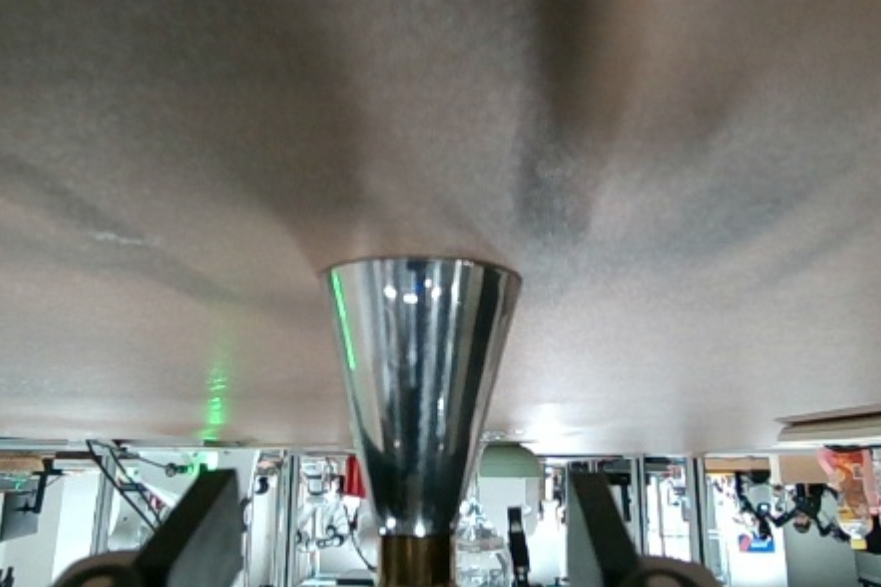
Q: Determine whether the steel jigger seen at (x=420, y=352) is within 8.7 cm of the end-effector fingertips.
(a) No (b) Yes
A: b
